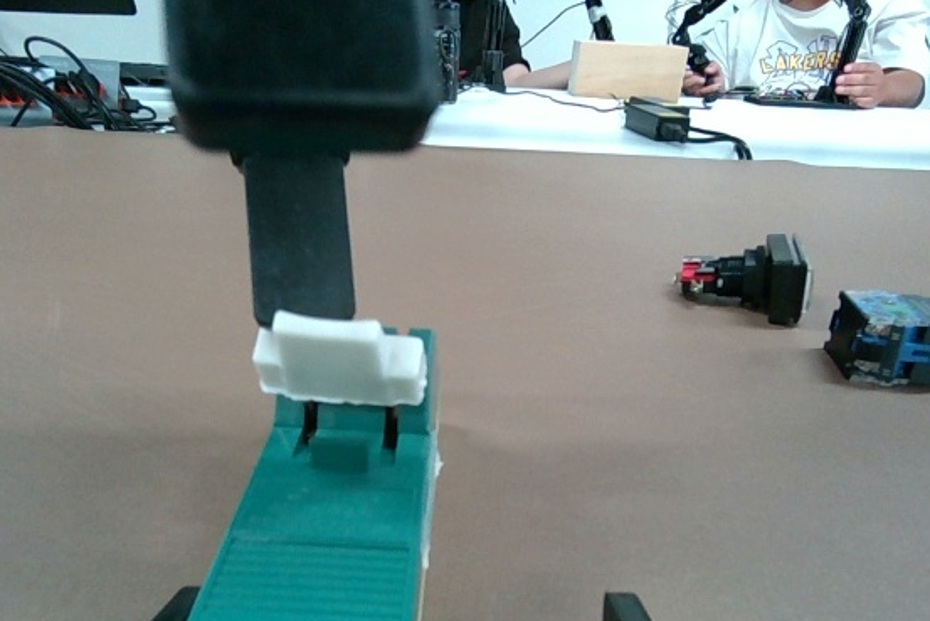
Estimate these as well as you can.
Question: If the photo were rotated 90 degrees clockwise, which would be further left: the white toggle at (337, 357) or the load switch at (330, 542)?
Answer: The load switch.

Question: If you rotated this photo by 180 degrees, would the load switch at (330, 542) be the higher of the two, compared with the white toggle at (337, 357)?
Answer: Yes.

